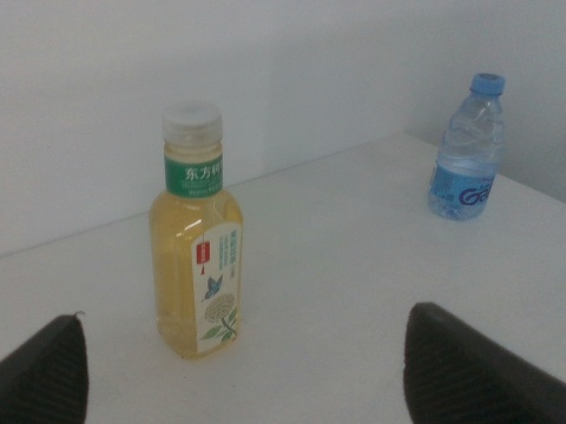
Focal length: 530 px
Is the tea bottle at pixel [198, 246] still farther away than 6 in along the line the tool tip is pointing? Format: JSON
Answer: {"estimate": true}
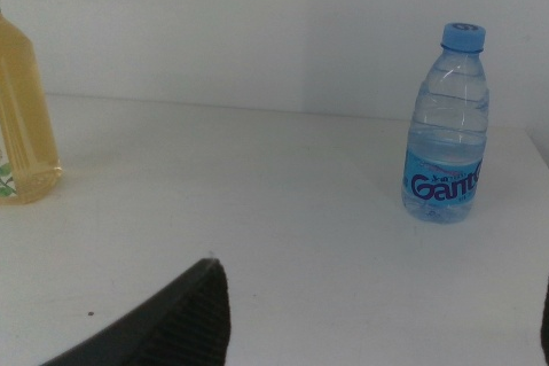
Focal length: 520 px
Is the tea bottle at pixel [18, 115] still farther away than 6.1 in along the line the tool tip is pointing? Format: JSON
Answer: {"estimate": true}
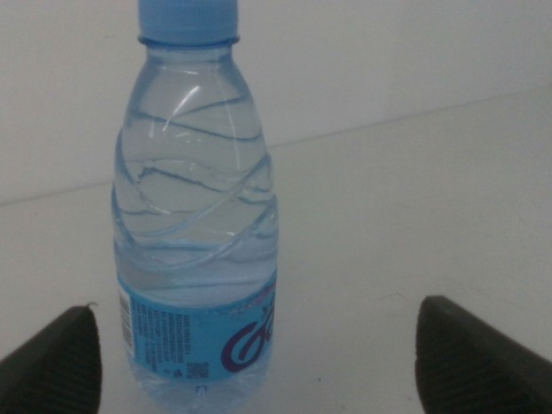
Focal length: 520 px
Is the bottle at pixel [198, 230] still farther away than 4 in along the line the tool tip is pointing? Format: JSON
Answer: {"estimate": false}
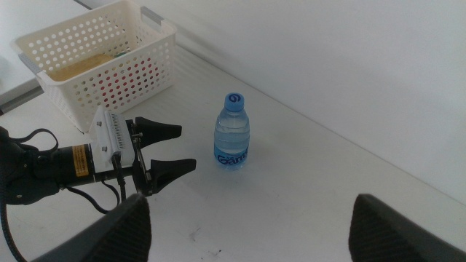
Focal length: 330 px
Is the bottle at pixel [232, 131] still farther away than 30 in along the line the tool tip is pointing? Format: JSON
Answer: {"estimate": false}
